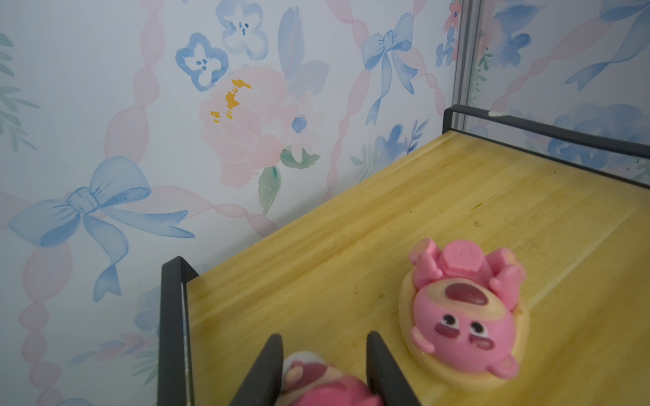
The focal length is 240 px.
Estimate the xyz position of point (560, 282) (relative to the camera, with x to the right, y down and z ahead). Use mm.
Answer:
(124, 39, 123)

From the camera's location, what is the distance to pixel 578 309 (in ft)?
0.370

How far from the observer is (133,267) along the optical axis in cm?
35.7

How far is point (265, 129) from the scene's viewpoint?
40.3 cm

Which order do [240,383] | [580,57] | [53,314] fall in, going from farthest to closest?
[580,57], [53,314], [240,383]

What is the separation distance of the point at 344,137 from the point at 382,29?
7.82 inches

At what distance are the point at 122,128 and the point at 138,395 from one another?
0.466 m

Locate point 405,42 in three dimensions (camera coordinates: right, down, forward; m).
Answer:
(0.169, -0.315, 0.505)

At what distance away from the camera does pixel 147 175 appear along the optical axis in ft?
1.078

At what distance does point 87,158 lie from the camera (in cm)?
28.8

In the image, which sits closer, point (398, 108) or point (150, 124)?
point (150, 124)

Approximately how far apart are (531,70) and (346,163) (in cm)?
45.0

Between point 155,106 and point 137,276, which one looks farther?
point 137,276

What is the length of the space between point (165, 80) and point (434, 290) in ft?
1.224

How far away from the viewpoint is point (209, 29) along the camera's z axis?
0.315m

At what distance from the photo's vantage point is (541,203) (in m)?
0.162

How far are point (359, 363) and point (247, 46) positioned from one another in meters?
0.389

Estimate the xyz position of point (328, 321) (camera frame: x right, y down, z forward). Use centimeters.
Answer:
(0.2, 6.5, 13.6)

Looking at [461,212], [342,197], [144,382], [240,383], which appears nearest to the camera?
[240,383]

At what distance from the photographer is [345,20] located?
0.415m

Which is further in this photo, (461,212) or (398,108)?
(398,108)

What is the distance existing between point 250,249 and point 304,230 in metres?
0.047

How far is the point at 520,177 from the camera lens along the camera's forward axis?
0.184m
